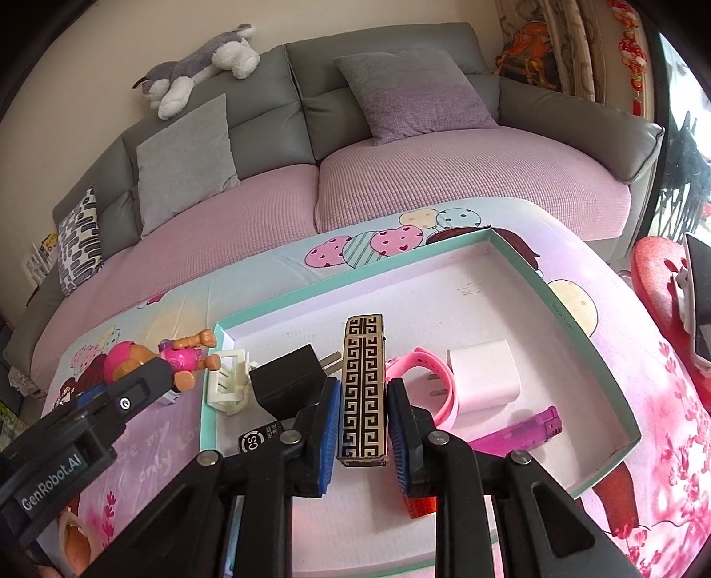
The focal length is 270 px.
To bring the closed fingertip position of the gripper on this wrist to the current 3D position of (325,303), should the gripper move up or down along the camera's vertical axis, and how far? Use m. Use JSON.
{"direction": "up", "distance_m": 0.047}

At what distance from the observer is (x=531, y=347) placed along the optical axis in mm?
182

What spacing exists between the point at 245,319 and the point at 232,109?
2.977 feet

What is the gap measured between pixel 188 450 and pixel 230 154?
836mm

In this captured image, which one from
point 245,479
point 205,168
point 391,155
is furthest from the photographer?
point 205,168

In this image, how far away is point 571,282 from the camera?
0.20 meters

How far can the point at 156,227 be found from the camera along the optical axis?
0.68m

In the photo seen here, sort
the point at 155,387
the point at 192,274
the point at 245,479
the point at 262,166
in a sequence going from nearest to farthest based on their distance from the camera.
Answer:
the point at 245,479 → the point at 155,387 → the point at 192,274 → the point at 262,166

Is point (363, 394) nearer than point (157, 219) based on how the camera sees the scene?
Yes

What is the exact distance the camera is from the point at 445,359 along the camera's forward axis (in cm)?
19.7

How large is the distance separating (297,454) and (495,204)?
382 millimetres

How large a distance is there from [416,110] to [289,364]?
2.504 ft

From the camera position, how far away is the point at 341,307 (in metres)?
0.26

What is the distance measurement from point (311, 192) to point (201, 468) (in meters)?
0.65

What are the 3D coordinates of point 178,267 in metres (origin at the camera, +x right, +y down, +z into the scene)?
(-0.361, -0.093, 0.452)

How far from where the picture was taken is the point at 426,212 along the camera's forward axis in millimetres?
343

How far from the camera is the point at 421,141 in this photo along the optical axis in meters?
0.59

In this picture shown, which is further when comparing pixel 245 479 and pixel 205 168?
pixel 205 168

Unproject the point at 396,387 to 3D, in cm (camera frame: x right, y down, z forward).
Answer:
(1.5, 3.1, 11.2)

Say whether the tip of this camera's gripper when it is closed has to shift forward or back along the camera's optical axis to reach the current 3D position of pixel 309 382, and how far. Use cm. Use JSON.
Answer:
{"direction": "forward", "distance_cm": 4.7}

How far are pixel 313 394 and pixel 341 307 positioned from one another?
9.7cm

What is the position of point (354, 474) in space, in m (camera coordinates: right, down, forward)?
(-0.004, 0.106, 0.159)

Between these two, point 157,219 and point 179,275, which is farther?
point 157,219

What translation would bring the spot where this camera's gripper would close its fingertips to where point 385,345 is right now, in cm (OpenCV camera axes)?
(1.9, -1.1, 9.0)

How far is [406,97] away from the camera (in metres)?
0.59

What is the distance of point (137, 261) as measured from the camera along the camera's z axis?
56.1 cm

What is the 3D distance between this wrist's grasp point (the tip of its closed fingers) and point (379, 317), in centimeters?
4.1
